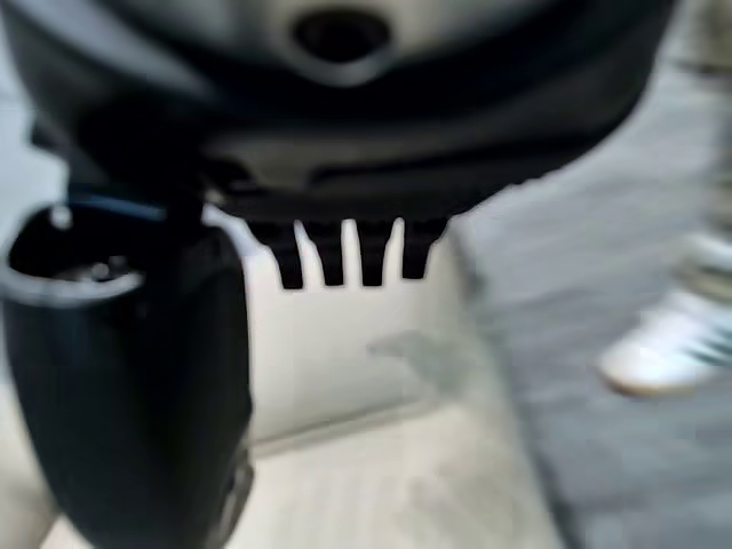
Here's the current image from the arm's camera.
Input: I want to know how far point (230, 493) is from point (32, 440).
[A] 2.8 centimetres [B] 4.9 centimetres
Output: B
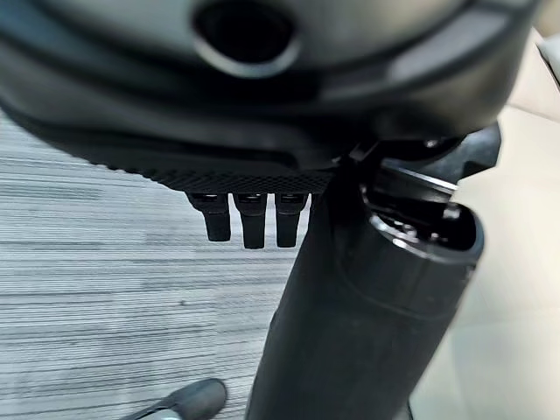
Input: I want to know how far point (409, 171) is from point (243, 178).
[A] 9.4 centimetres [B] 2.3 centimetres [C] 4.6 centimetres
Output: C
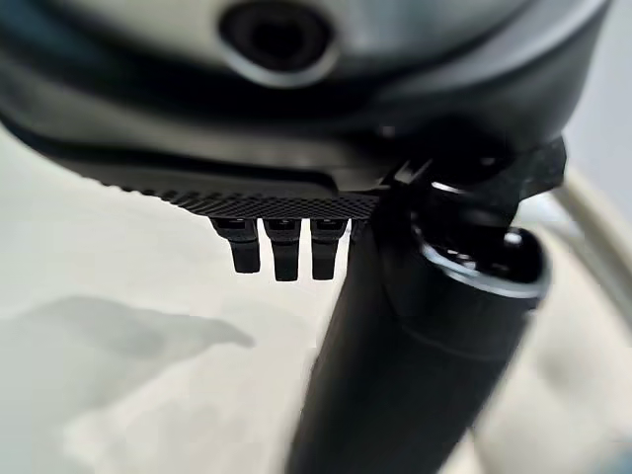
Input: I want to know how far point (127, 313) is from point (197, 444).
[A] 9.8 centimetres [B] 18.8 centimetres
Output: A
